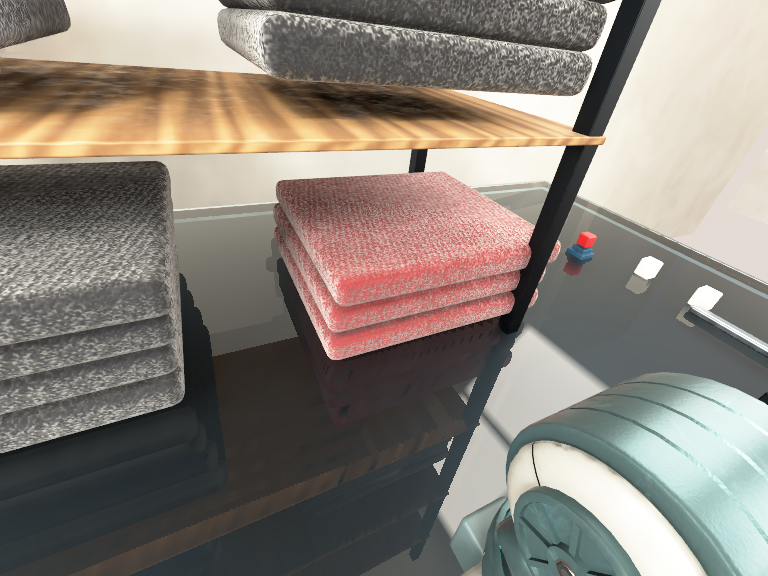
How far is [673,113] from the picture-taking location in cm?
251.0

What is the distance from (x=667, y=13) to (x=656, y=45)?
14.9 centimetres

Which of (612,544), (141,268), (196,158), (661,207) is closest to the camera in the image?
(612,544)

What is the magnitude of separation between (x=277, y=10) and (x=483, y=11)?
0.247 m

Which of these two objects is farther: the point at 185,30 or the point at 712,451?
the point at 185,30

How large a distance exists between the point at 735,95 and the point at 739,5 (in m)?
0.764

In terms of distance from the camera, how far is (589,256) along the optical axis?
3.758 ft

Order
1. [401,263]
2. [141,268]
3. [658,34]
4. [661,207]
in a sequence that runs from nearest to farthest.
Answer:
[141,268] < [401,263] < [658,34] < [661,207]

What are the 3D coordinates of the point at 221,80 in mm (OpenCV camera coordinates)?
(-303, -387, 663)

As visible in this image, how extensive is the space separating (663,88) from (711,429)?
10.252ft

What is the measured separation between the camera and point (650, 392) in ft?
0.365

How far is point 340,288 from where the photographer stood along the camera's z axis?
0.570 m

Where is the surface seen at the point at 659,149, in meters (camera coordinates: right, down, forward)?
(2.078, -1.045, 2.680)

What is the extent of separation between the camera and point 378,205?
81.9cm

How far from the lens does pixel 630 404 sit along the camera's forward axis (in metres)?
0.106

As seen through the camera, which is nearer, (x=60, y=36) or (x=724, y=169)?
(x=60, y=36)

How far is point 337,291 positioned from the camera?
22.64 inches

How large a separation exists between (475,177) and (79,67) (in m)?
1.802

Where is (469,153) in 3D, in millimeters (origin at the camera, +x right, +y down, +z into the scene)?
(467, -734, 1939)

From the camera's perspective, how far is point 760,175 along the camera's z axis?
169.17 inches

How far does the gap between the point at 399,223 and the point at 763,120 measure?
425.3 centimetres

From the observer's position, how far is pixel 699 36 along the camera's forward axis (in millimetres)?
2195

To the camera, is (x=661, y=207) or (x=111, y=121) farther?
(x=661, y=207)
